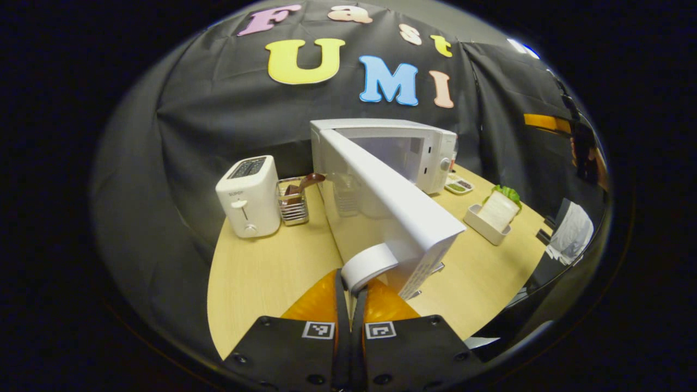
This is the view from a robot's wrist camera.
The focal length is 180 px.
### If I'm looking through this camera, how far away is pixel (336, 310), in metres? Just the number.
0.080

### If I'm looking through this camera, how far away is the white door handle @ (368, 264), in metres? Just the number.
0.111

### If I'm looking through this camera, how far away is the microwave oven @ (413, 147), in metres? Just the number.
0.550

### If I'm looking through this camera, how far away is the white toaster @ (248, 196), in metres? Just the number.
0.339

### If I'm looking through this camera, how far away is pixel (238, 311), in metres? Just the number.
0.214

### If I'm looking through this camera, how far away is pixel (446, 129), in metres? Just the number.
0.913

